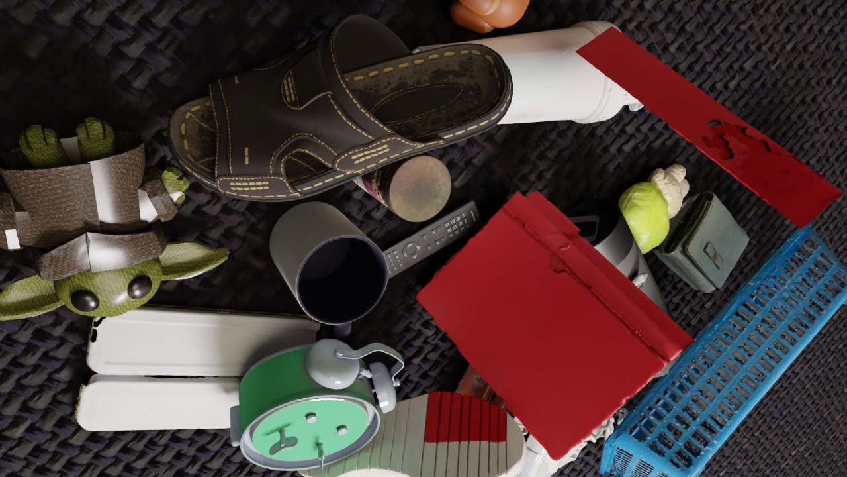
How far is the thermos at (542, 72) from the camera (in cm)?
56.2
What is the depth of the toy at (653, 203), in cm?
72.4
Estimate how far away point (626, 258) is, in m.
0.680
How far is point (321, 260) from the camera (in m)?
0.499
